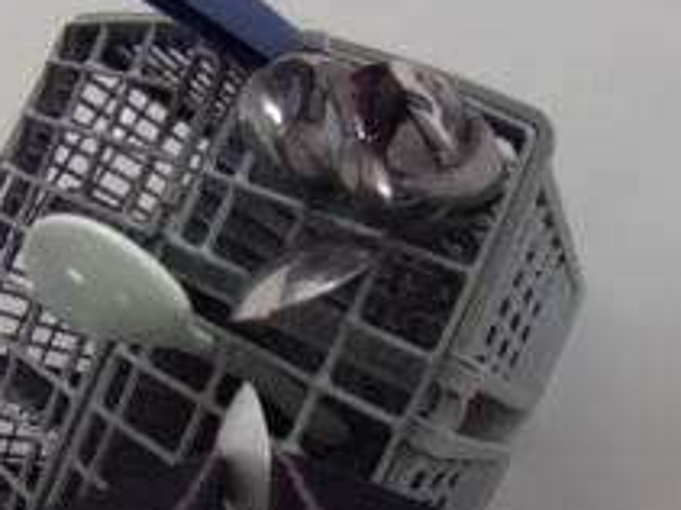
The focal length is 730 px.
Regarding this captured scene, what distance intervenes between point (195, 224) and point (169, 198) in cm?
1.0

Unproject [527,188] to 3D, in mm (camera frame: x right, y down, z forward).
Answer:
(36, -13, 137)

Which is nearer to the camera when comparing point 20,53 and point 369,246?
point 369,246

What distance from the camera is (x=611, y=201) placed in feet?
0.803

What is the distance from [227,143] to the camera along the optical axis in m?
0.157

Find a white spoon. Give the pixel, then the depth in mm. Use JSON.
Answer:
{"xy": [111, 275], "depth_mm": 123}

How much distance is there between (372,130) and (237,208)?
0.040m

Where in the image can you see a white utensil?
[246, 443]

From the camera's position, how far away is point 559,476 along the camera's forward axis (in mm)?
226

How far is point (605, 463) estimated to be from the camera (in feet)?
0.727

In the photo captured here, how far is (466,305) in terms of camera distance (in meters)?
0.136

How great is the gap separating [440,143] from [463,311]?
3.1 centimetres

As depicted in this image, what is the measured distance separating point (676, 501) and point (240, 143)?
0.569 ft

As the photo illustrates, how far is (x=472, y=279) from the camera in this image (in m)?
0.135

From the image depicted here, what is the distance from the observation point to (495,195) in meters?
0.136

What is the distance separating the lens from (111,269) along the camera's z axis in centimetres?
12.2

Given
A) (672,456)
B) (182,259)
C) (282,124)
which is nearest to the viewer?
(282,124)

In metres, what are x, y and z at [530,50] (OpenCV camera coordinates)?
(0.076, -0.080, 0.272)

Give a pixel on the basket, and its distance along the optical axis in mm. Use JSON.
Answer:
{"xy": [485, 308], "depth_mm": 138}

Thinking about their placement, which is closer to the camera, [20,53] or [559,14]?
[559,14]
